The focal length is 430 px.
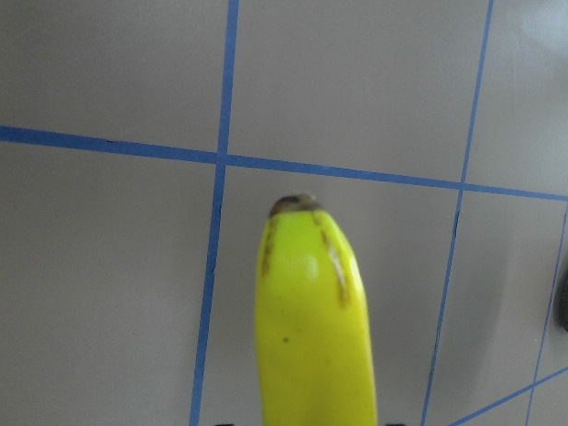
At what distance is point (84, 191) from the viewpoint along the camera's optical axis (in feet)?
1.03

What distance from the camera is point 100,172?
0.32 m

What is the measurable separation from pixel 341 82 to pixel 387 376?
15.38 inches

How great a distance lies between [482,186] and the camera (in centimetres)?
64.8

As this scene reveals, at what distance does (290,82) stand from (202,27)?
0.325 feet

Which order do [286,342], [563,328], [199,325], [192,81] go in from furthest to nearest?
[563,328]
[199,325]
[192,81]
[286,342]

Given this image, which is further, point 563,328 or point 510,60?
point 563,328

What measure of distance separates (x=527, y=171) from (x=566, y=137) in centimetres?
15.4

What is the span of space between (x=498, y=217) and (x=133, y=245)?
1.928 feet

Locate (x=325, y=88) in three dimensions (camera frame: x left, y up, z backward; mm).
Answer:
(-43, 128, -436)

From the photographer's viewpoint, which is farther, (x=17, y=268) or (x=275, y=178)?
(x=275, y=178)

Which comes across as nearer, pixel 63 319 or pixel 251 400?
pixel 63 319

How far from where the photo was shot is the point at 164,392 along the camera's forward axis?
38.0cm

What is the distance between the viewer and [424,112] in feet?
1.76

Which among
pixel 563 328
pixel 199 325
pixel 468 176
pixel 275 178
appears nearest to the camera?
pixel 199 325

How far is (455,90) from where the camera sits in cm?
57.0

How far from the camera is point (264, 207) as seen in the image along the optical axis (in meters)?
0.41

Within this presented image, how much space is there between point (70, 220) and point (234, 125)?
0.512 ft

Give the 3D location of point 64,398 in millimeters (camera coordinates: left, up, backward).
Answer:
(171, -144, -328)

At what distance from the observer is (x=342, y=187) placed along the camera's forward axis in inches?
18.60

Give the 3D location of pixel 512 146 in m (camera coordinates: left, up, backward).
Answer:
(-0.365, 0.107, -0.683)

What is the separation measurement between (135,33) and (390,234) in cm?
36.6

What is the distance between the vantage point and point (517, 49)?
25.40 inches
